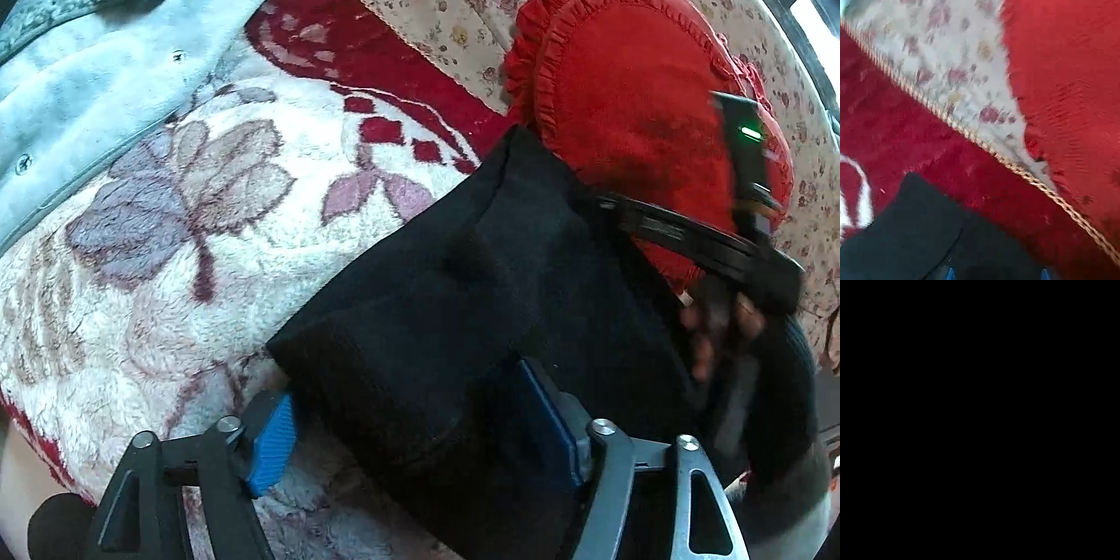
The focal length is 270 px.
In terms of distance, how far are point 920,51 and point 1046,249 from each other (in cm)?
30.9

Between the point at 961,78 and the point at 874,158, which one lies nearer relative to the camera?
the point at 874,158

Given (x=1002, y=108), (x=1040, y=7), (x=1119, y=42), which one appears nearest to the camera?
(x=1119, y=42)

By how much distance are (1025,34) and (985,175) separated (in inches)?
3.92

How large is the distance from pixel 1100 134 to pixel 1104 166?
1.8 centimetres

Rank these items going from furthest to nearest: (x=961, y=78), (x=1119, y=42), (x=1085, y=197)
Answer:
(x=961, y=78)
(x=1085, y=197)
(x=1119, y=42)

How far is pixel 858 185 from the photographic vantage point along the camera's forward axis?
0.631ft

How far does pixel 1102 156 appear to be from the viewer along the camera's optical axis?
13.5 cm

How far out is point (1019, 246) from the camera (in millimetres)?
132

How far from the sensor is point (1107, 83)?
0.120 metres

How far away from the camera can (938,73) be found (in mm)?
347

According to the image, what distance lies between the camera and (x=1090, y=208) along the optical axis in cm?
16.1

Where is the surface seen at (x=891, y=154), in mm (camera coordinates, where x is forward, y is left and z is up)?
(213, 71, -10)

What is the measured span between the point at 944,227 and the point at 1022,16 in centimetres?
13.4

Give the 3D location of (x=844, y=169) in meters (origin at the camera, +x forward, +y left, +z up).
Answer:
(0.209, 0.114, -0.020)

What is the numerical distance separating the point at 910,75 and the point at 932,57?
0.047 meters

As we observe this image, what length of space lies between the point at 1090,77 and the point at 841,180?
19.2 centimetres

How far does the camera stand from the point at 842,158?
0.221 meters

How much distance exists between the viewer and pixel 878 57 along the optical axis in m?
0.312

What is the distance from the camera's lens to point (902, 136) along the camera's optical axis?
0.752ft

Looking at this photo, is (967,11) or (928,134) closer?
(928,134)

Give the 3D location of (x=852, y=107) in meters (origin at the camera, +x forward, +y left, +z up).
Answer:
(0.274, 0.138, 0.042)

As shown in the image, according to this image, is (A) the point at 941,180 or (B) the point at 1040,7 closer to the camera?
(B) the point at 1040,7
